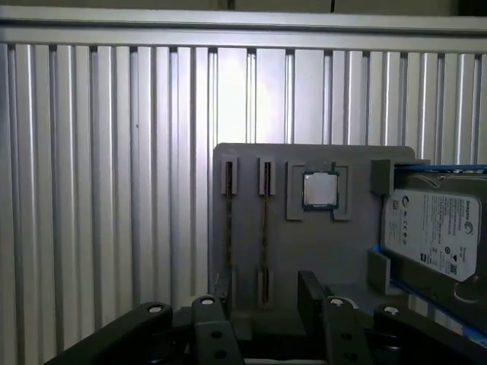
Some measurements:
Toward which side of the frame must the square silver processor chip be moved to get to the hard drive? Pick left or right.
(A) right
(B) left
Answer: (A) right
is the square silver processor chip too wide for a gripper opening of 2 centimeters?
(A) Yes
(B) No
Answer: (A) Yes
